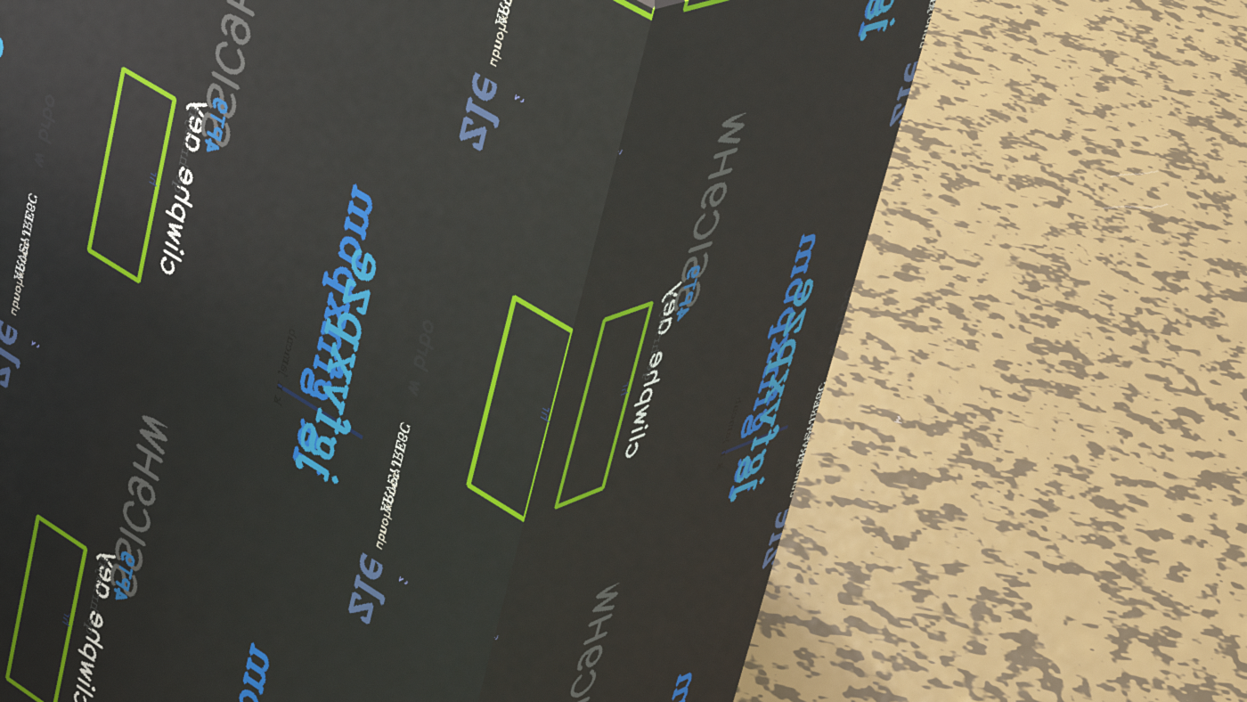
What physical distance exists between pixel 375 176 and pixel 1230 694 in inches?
10.65

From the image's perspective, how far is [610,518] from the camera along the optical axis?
48.3 centimetres

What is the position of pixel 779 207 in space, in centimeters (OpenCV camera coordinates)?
(1.9, -1.8, 48.1)

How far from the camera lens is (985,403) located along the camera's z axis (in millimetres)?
769

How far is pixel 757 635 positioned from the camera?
66.8cm

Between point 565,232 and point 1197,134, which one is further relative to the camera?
point 1197,134

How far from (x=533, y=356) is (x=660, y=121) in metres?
0.033

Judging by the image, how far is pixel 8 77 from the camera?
19.88 inches

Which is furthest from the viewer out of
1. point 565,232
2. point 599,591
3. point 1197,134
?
point 1197,134

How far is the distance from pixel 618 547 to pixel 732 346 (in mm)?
29

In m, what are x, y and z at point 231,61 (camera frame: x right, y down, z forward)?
(-0.048, -0.035, 0.480)

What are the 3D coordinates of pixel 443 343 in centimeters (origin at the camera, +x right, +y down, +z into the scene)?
(-2.2, -0.1, 46.9)

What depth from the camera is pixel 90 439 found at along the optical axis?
51.1 centimetres

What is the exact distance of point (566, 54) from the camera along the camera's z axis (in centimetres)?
44.7

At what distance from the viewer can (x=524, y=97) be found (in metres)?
0.452

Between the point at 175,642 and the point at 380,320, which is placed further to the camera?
the point at 175,642

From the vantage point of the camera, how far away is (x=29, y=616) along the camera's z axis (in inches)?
20.71

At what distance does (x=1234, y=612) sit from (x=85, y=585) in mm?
270

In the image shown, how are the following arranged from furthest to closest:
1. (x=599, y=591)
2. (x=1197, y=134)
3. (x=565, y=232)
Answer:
1. (x=1197, y=134)
2. (x=599, y=591)
3. (x=565, y=232)

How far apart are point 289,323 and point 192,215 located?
0.064 feet

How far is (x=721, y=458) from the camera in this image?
0.499 metres

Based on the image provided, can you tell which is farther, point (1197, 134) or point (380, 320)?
point (1197, 134)
